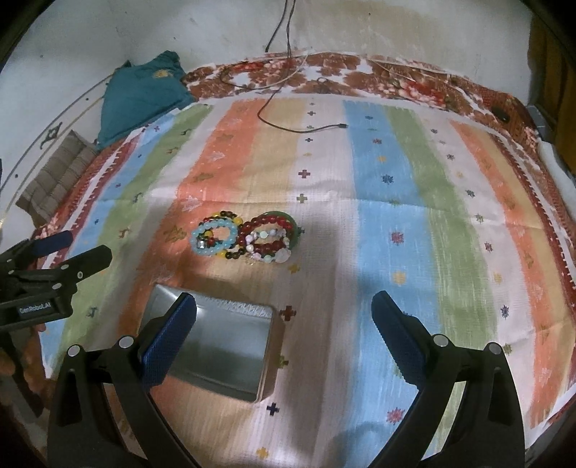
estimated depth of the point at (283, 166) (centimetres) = 37.9
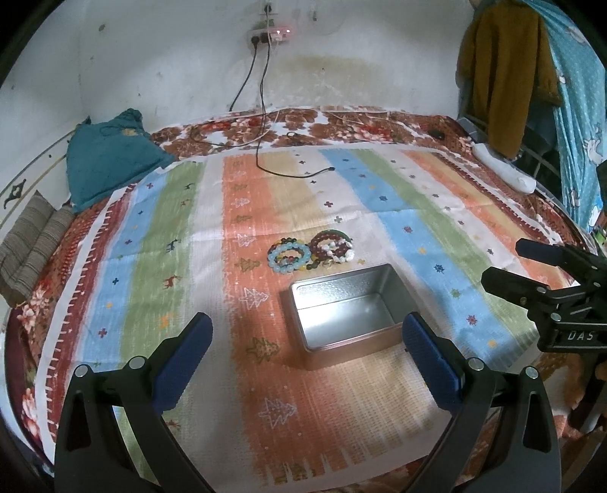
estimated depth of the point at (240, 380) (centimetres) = 23.3
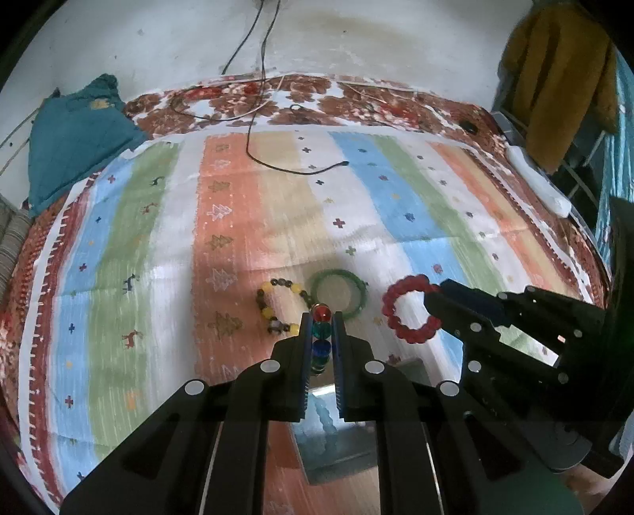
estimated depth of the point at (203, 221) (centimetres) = 35.2
